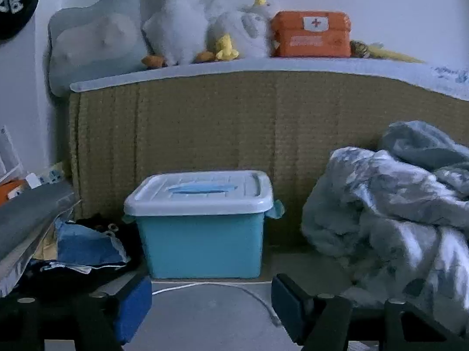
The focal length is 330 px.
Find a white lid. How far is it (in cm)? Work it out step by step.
Location: (211, 193)
Edge pixels: (130, 195), (272, 192)
Apparent size = sqrt((272 - 130)^2 + (195 - 192)^2) = 142 px
Actual size ≈ 26.0 cm
Distance = focal length * actual size / apparent size = 330 * 26.0 / 142 = 60.4 cm
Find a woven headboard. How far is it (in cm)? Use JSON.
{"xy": [276, 122], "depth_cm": 72.4}
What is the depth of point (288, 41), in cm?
70.9
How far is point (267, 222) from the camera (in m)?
0.76
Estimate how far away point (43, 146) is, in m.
0.84
